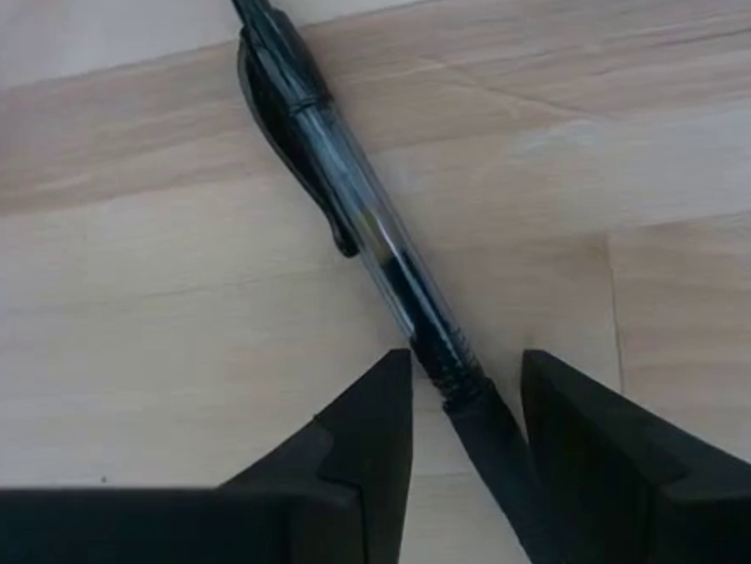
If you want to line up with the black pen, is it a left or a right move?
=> Left.
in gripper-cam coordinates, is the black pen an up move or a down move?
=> Up.
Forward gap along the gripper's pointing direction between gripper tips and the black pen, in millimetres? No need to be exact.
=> 9 mm.
